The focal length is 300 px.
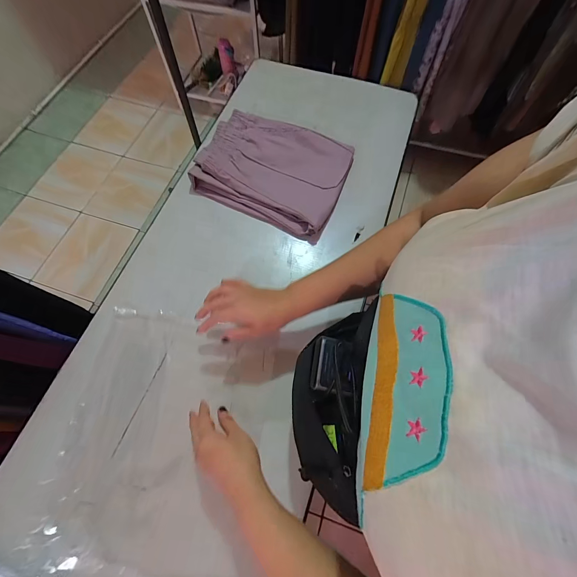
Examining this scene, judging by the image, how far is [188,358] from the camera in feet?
1.659

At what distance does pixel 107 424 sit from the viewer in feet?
1.540

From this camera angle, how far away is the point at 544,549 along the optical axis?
12.0cm

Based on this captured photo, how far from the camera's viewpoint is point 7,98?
5.274 ft

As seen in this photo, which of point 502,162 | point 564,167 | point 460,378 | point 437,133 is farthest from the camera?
point 437,133

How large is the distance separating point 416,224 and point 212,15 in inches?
56.61

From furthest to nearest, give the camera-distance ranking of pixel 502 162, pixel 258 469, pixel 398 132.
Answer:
pixel 398 132, pixel 258 469, pixel 502 162

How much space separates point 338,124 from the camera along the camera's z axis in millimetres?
747

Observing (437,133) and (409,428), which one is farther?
(437,133)

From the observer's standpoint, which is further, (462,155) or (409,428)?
(462,155)

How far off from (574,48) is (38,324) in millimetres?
1655

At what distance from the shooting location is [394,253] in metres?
0.375

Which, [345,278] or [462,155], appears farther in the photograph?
[462,155]

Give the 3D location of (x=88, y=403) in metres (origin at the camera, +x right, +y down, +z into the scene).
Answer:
(-0.317, 0.183, 0.478)

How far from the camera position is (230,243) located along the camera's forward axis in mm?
601

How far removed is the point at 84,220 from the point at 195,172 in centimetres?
113.1

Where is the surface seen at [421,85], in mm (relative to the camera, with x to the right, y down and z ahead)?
(550, -837, 1243)

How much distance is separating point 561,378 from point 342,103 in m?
0.787

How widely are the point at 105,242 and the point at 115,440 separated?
1.246 metres

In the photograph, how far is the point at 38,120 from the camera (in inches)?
60.88

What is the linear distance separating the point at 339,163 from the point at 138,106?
1592 millimetres

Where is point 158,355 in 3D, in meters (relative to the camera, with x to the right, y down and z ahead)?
(-0.220, 0.113, 0.509)

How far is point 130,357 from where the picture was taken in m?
0.506
